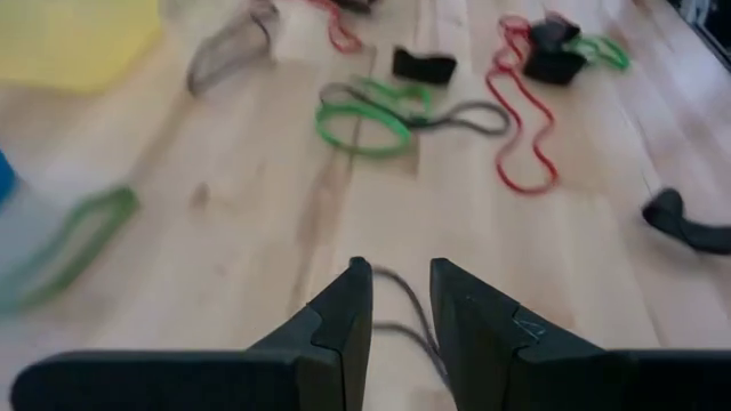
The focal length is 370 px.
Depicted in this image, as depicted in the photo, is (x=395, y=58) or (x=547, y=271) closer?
(x=547, y=271)

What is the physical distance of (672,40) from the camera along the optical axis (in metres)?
0.414

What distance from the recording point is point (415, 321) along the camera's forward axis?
0.183 metres

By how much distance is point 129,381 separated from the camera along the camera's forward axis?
1.41 inches

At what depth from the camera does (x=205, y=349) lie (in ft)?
0.556

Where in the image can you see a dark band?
[406,306]

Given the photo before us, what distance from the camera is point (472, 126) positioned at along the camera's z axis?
0.922 feet

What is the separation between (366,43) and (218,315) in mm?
268

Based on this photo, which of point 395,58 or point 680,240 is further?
point 395,58

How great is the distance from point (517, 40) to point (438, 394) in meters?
0.349

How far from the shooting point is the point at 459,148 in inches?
10.39

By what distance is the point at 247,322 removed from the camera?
174mm

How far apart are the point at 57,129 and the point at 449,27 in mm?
342

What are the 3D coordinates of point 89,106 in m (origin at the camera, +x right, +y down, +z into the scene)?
(-0.191, -0.070, 0.250)

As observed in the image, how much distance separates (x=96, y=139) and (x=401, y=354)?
22.7 centimetres

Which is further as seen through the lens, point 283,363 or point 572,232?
point 572,232

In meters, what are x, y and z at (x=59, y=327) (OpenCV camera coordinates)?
(-0.138, 0.053, 0.163)

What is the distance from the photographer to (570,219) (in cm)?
23.4
